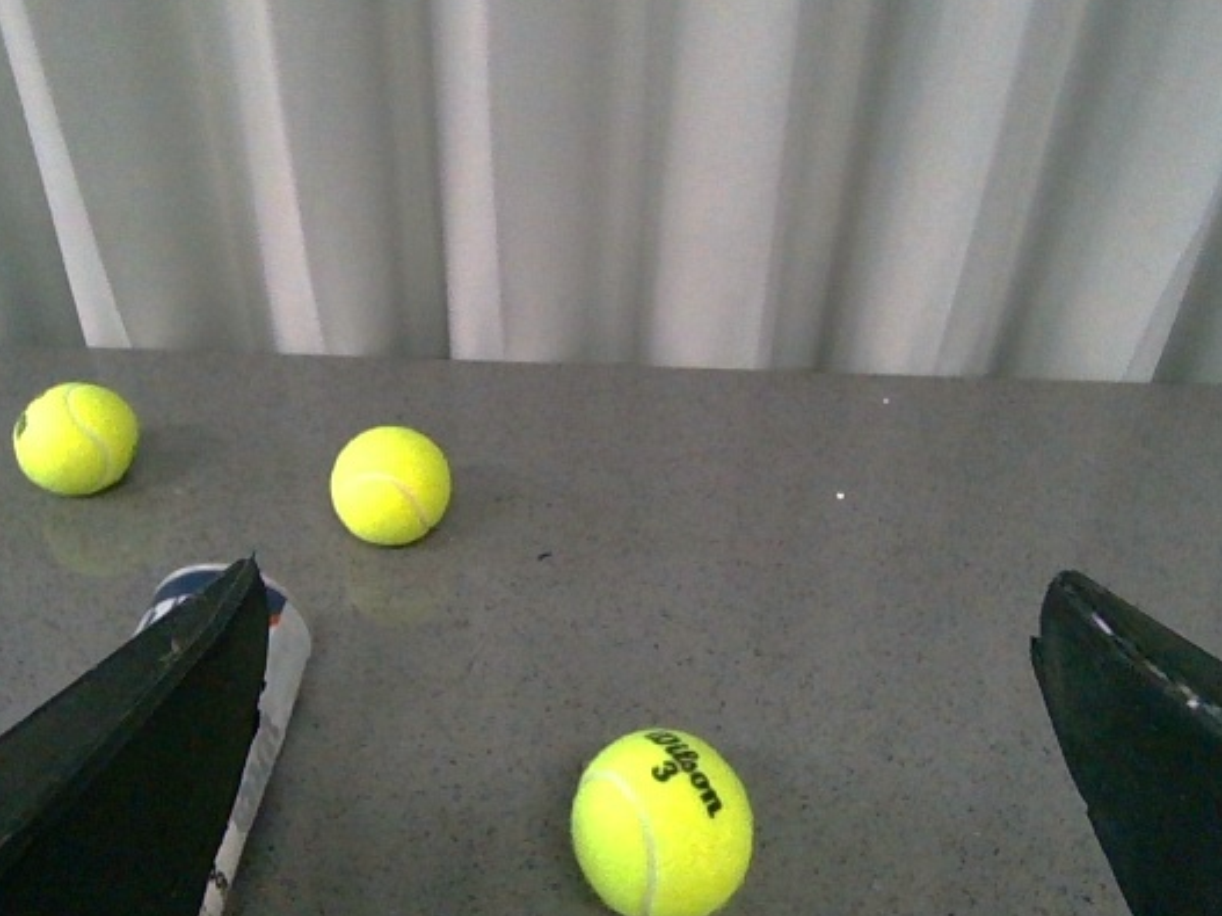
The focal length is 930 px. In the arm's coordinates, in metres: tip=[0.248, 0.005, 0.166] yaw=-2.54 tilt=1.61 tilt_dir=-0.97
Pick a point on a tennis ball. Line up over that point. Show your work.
Tennis ball: at (659, 826)
Where the gripper would land: below the image
Offset right in the image ≈ 0.020 m
Offset up in the image ≈ 0.130 m
Image right, in the arm's axes = (cos(yaw), sin(yaw)) = (cos(-2.54), sin(-2.54)) = (-0.824, -0.566)
Image up, in the arm's axes = (-sin(yaw), cos(yaw)) = (0.566, -0.824)
Move = offset right · image right + offset up · image up = 0.020 · (-0.824, -0.566) + 0.130 · (0.566, -0.824) = (0.057, -0.118) m
New position = tip + move = (0.248, 0.005) + (0.057, -0.118) = (0.305, -0.113) m
Length of the move = √(0.057² + (-0.118)²) = 0.131 m
Lined up already (within 0.02 m)? 0.131 ≥ 0.02, so no
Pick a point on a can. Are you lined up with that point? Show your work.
Can: at (288, 657)
Where the gripper would land: below the image
Offset right in the image ≈ -0.145 m
Offset up in the image ≈ 0.250 m
Image right, in the arm's axes = (cos(yaw), sin(yaw)) = (cos(-2.54), sin(-2.54)) = (-0.824, -0.566)
Image up, in the arm's axes = (-sin(yaw), cos(yaw)) = (0.566, -0.824)
Move = offset right · image right + offset up · image up = -0.145 · (-0.824, -0.566) + 0.250 · (0.566, -0.824) = (0.261, -0.124) m
New position = tip + move = (0.248, 0.005) + (0.261, -0.124) = (0.509, -0.119) m
Length of the move = √(0.261² + (-0.124)²) = 0.289 m
Lined up (within 0.02 m)? 0.289 ≥ 0.02, so no
